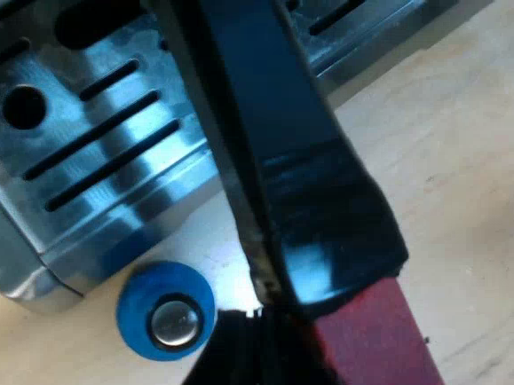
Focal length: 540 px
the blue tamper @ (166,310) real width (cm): 4.8
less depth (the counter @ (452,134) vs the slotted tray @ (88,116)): slotted tray
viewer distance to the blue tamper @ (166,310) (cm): 26.3
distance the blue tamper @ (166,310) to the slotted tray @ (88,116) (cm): 9.9
